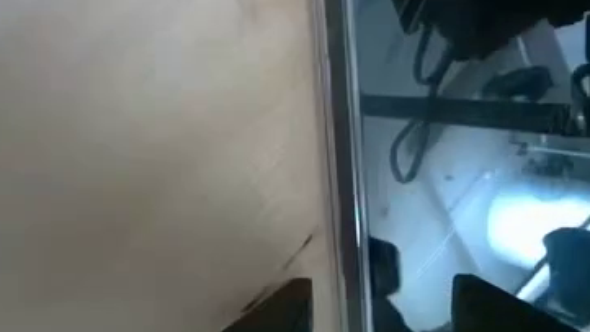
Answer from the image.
### Pick the farther one: the surface at <504, 203> or the surface at <585, 221>. Answer in JSON.
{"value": "surface at <585, 221>"}

### How far does the surface at <525, 152> lie from the point of view of this shot (m)? Roughly is fine. Answer in JSON.
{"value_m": 0.14}

### what is distance of the surface at <433, 182> to the camera
Report lengths in m. Roughly is fine. Answer in JSON.
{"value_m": 0.12}

### Looking at this photo, what's the depth of the surface at <30, 5> (m)? Roughly is fine. Answer in JSON.
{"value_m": 0.08}

